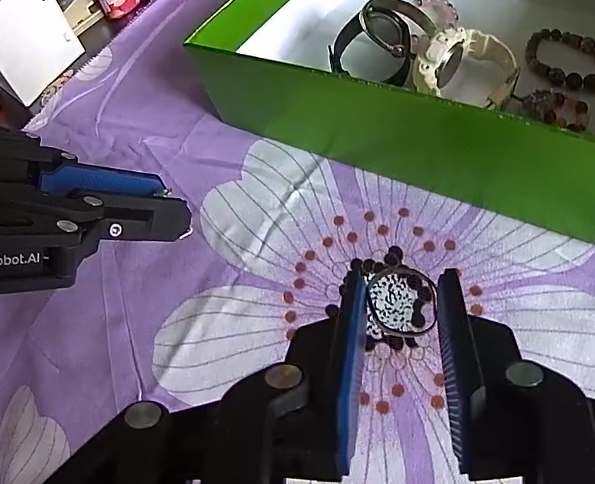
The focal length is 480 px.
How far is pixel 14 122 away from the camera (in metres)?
0.464

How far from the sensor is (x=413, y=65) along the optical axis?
0.964 feet

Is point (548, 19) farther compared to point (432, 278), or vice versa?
point (548, 19)

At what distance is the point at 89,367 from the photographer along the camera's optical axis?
26.2 centimetres

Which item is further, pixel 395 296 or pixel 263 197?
pixel 263 197

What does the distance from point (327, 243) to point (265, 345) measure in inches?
2.55

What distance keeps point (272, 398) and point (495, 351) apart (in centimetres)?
4.2

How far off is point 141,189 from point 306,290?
0.097 meters

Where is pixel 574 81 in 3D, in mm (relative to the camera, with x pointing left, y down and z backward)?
(-172, -98, -248)

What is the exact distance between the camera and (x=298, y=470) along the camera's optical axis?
0.072 meters

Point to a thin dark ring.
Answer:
(401, 300)

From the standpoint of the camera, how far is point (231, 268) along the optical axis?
0.877 feet

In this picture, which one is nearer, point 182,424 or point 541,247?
point 182,424

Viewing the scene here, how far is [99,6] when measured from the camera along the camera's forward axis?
0.538m

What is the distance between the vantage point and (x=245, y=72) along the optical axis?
256 mm

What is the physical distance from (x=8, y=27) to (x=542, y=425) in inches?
21.67

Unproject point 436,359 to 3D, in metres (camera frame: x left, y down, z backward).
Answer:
(-0.061, 0.055, -0.206)

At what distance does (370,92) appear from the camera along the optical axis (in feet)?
0.678
